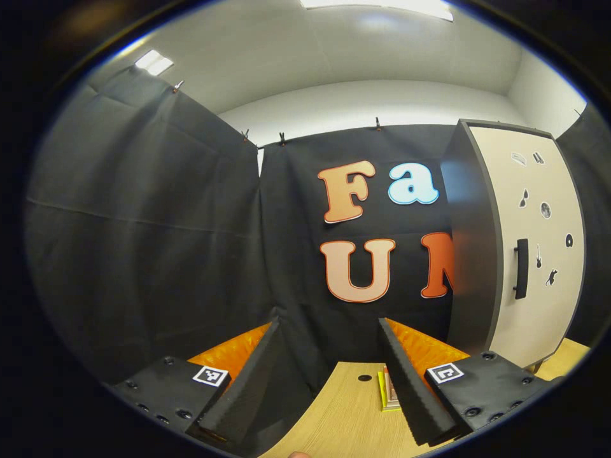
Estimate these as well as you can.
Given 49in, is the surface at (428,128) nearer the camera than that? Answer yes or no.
Yes

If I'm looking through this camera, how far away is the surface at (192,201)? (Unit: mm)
615mm

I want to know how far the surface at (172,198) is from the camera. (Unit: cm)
53.1cm

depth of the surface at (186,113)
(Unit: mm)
541mm

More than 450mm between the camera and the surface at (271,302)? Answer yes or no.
Yes

